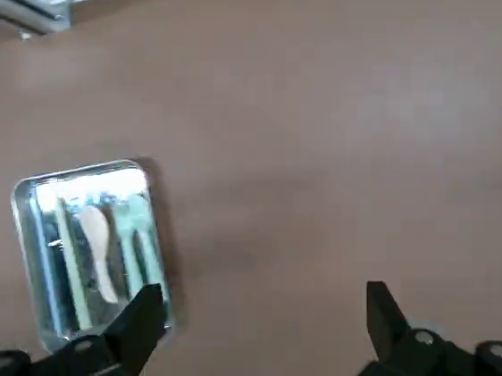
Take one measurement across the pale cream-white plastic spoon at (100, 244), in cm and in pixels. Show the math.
True size ≈ 14.8 cm
Opposite edges: (89, 205), (116, 302)
Size in pixels = √((116 − 89)² + (302 − 205)²) = 101 px
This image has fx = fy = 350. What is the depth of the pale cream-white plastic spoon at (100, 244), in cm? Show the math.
Depth = focal length × true size / size in pixels = 350 × 14.8 / 101 = 51.3 cm
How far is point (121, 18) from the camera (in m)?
0.492
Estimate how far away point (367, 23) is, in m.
0.459
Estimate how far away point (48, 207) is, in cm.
51.3
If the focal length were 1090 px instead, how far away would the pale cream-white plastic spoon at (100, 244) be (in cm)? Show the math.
Depth = focal length × true size / size in pixels = 1090 × 14.8 / 101 = 159.7 cm
